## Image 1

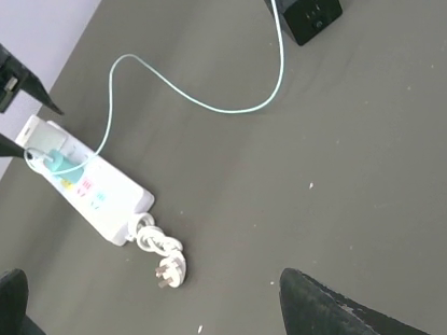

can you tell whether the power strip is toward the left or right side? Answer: Left.
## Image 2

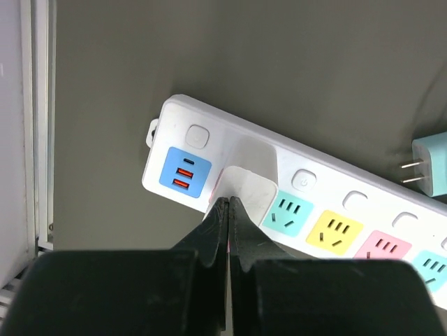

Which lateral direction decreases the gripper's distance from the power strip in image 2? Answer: Right.
